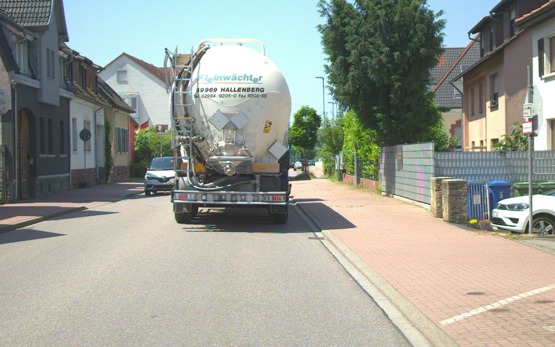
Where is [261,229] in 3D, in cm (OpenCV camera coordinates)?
(-34, 115, 2160)

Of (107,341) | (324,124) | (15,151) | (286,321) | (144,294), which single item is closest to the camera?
(107,341)

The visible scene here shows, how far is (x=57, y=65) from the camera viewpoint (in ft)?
140

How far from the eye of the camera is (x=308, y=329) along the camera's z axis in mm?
9144

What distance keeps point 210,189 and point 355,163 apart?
37.7 m

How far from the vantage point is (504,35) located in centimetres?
4951

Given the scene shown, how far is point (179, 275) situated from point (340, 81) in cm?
2318

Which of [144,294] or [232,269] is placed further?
[232,269]

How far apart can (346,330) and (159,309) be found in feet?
6.92

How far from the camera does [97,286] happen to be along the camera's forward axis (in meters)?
12.0

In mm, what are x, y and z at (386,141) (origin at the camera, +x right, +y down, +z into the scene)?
(4020, -1157, 38319)

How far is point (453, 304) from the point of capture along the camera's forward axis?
34.1 feet

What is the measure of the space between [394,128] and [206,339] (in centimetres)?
2682

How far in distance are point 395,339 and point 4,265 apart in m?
8.05

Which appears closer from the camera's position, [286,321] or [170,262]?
[286,321]

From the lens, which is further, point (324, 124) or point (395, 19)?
point (324, 124)

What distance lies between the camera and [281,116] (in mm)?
20748

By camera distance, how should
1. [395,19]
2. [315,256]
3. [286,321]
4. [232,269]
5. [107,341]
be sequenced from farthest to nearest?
[395,19] → [315,256] → [232,269] → [286,321] → [107,341]

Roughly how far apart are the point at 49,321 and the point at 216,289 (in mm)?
2627

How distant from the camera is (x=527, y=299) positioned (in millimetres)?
10471

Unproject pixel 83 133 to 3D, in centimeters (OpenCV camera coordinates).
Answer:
(-951, -195, 5100)

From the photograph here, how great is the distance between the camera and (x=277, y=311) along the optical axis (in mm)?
10148

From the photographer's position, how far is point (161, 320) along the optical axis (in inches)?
378
